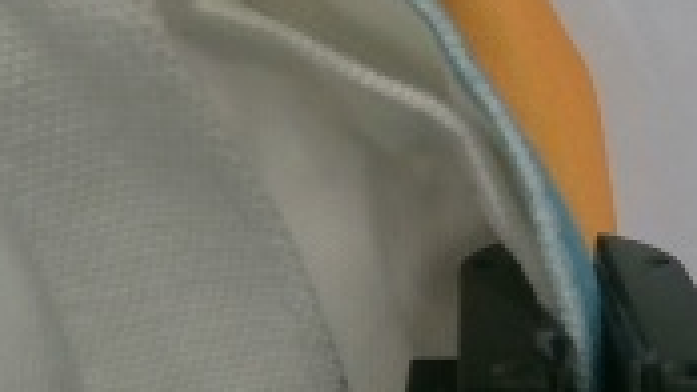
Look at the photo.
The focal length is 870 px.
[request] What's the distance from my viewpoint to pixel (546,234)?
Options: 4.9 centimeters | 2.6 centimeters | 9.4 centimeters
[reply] 9.4 centimeters
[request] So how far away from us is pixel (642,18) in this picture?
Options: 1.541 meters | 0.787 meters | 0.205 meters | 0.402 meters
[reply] 0.205 meters
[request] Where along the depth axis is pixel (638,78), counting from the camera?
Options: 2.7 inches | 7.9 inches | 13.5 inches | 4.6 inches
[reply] 7.9 inches
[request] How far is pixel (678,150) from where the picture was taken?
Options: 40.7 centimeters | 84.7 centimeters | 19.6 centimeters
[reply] 19.6 centimeters
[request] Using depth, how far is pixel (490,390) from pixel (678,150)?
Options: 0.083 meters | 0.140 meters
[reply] 0.140 meters
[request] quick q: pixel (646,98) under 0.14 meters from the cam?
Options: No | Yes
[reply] No
